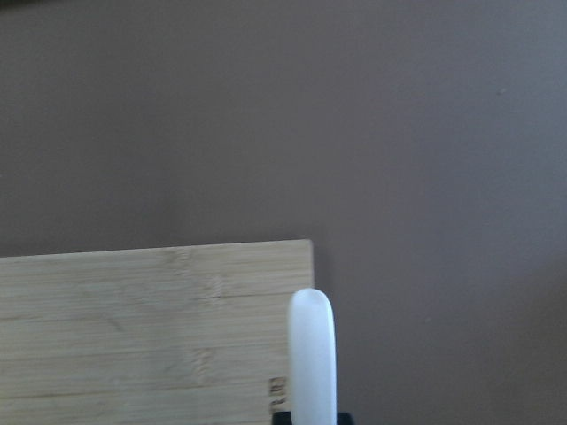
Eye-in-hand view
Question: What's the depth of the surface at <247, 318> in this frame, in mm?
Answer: 265 mm

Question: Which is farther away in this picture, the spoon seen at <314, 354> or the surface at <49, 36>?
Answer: the surface at <49, 36>

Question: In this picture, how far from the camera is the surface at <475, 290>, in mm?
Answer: 288 mm

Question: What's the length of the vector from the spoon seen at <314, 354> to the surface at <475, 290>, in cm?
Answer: 19.1 cm

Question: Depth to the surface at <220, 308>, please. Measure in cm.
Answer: 26.5 cm

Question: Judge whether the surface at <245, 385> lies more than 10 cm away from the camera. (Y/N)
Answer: Y

